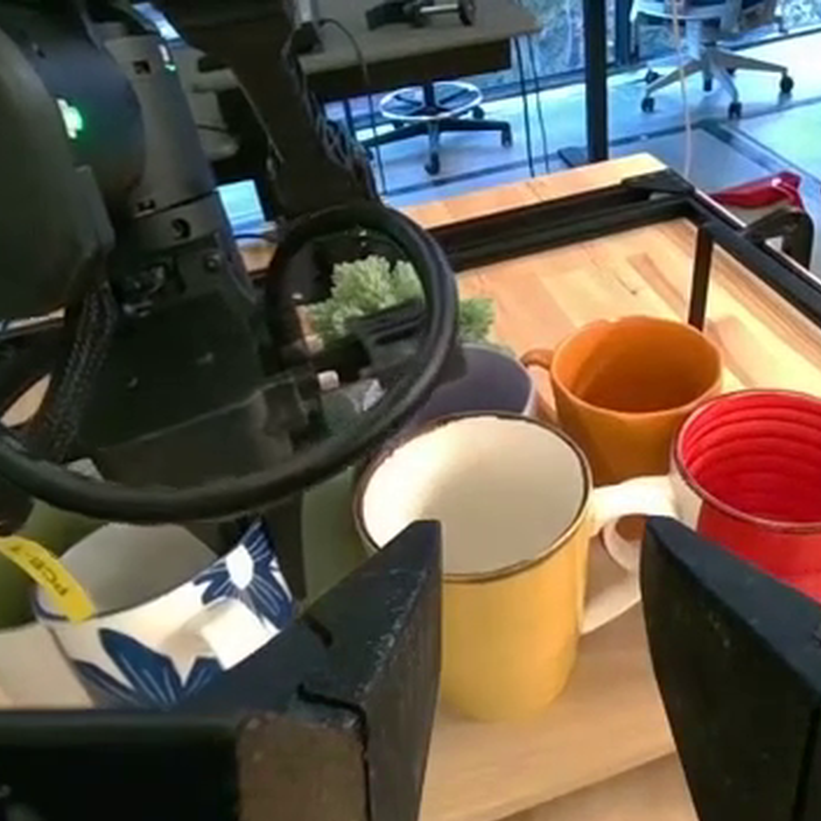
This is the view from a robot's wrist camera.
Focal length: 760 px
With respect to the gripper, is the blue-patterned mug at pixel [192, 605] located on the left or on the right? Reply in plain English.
Relative to the end effector, the blue-patterned mug at pixel [192, 605] falls on the left.
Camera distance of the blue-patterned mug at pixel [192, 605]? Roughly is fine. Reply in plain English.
Relative to the camera, the blue-patterned mug at pixel [192, 605] sits at a depth of 258 mm.
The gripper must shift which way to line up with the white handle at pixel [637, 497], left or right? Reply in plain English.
The white handle at pixel [637, 497] lies to the gripper's right.
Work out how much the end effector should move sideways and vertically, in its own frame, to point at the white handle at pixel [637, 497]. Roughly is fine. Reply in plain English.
The sideways and vertical offset from the gripper's axis to the white handle at pixel [637, 497] is 60 mm to the right and 89 mm down.
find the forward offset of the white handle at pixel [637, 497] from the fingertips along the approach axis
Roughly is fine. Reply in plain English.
In the gripper's forward direction, the gap from the tips to the white handle at pixel [637, 497] measures 198 mm.
